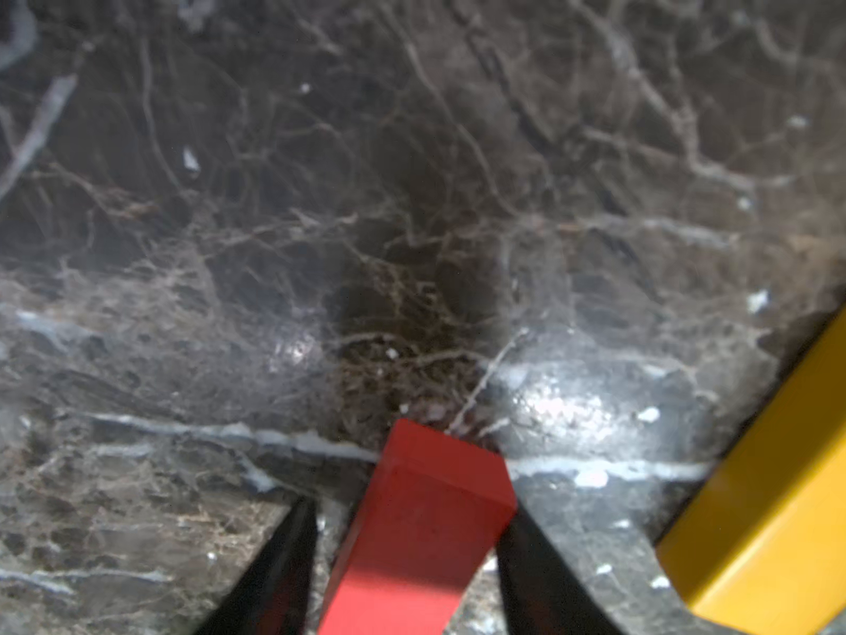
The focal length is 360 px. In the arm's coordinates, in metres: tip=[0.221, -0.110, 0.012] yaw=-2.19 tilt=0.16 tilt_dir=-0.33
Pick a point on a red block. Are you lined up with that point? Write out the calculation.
Red block: at (417, 527)
Where the gripper would land: (399, 509)
Error right in the picture: about 0.005 m
Error up in the picture: about 0.010 m (as if seen from straight overhead; perspective puts the point's pixel below the landing spot)
Picture right, in the arm's axes = (cos(yaw), sin(yaw)) = (cos(-2.19), sin(-2.19)) = (-0.580, -0.814)
Picture up, in the arm's axes = (-sin(yaw), cos(yaw)) = (0.814, -0.580)
Move = error right * picture right + error up * picture up = 0.005 * (-0.580, -0.814) + 0.010 * (0.814, -0.580) = (0.005, -0.010) m
Goal = tip + move = (0.221, -0.110) + (0.005, -0.010) = (0.226, -0.120) m
Distance to move = sqrt(0.005^2 + (-0.010)^2) = 0.011 m
Lined up (within 0.02 m)? 0.011 < 0.02, so yes
